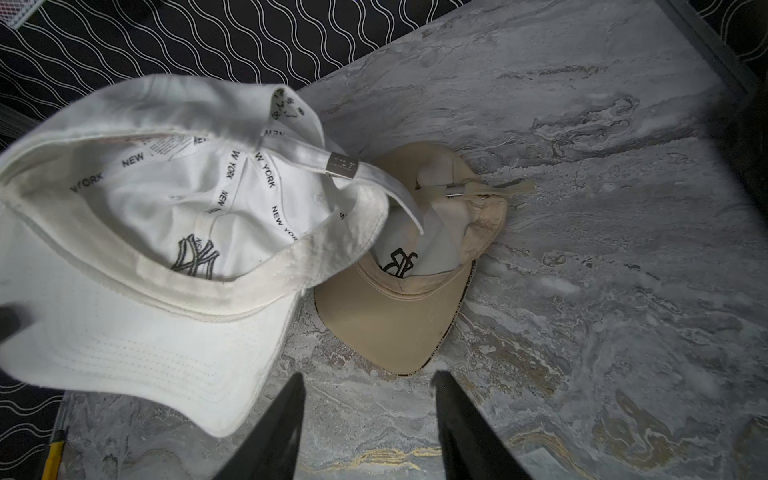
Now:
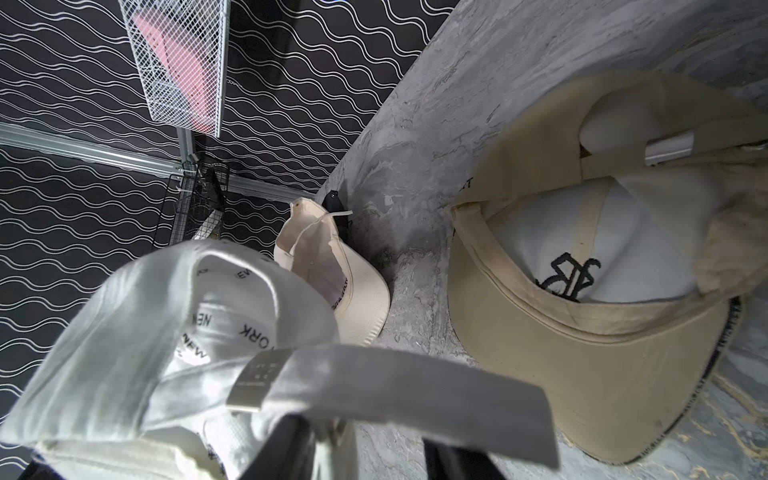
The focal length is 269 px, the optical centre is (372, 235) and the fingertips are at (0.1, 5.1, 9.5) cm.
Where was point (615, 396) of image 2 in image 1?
[417, 332]
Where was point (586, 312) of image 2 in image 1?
[408, 282]
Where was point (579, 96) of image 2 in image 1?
[417, 155]
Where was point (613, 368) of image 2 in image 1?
[419, 314]
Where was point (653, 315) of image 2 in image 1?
[440, 279]
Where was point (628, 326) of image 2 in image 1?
[429, 287]
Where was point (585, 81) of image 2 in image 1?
[422, 146]
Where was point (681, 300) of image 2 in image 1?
[453, 270]
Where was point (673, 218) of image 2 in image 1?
[453, 227]
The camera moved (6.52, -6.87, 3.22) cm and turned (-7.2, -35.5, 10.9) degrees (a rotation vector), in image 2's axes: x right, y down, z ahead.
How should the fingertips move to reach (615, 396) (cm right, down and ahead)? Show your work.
Match in image 1: (417, 332)
Lens distortion: small
With the camera's turn undone = (417, 332) rotated by (7.2, 35.5, -10.9) degrees = (657, 292)
Parallax in y = 292 - 396 = -104 px
Pixels from centre = 292 - 235 = 57 px
Depth = (focal length · move down - pixels from centre · move ahead) / parallax = (269 · (-6.87) - 57 · 3.22) / (-104) = (-1848.03 - 183.54) / (-104) = -2031.57 / (-104) = 19.5 cm
Right of the camera ≈ 17.7 cm
Down from the camera ≈ 11.0 cm
From the fingertips = (right, down, depth) - fingertips = (17.7, 11.0, 19.5) - (0.1, 5.1, 9.5) = (17.6, 5.9, 10.0) cm
Between the fingers? no
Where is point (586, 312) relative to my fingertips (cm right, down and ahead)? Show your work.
Match in image 1: (408, 282)
Lens distortion: small
With the camera's turn undone = (408, 282) rotated by (7.2, 35.5, -10.9) degrees = (630, 227)
Parallax in y = 227 - 312 = -85 px
Pixels from centre = 227 - 235 = -8 px
Depth = (focal length · move down - pixels from centre · move ahead) / parallax = (269 · (-6.87) - (-8) · 3.22) / (-85) = (-1848.03 - (-25.76)) / (-85) = -1822.27 / (-85) = 21.4 cm
Right of the camera ≈ 17.1 cm
Down from the camera ≈ 5.8 cm
From the fingertips = (right, down, depth) - fingertips = (17.1, 5.8, 21.4) - (0.1, 5.1, 9.5) = (17.0, 0.7, 11.9) cm
Between the fingers? no
